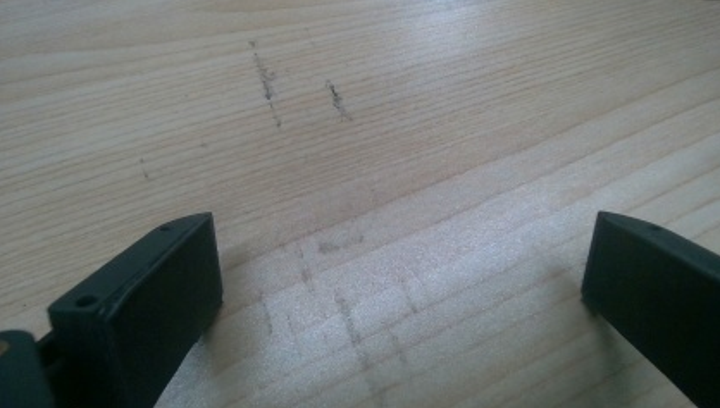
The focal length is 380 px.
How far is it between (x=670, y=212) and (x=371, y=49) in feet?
0.355

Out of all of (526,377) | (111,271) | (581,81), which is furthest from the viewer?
(581,81)

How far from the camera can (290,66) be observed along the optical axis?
0.133 m

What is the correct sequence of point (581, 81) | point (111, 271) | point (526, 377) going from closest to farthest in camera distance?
1. point (111, 271)
2. point (526, 377)
3. point (581, 81)

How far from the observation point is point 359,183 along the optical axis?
0.366 feet

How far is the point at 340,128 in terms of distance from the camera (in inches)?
4.75

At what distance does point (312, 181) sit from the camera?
112 mm

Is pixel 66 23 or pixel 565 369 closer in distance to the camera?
pixel 565 369

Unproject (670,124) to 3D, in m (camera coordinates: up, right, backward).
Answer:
(0.026, 0.101, -0.120)

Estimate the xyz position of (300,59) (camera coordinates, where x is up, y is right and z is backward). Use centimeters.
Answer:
(5.2, -2.1, -13.4)

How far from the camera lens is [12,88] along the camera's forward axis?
0.129 meters

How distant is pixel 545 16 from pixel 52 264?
0.184 m

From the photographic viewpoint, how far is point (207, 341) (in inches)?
3.62

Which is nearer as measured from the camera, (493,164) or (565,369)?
(565,369)

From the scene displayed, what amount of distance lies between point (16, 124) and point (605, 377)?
0.187 m

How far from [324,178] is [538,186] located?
64 millimetres

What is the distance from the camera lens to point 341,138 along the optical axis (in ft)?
0.390

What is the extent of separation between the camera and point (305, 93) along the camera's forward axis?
5.00 inches

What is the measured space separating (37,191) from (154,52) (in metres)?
0.061

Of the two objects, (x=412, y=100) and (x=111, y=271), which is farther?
(x=412, y=100)

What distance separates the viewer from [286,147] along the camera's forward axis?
11.7cm

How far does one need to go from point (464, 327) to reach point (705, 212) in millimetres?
80

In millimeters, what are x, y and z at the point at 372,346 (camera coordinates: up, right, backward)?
(-35, 3, -91)
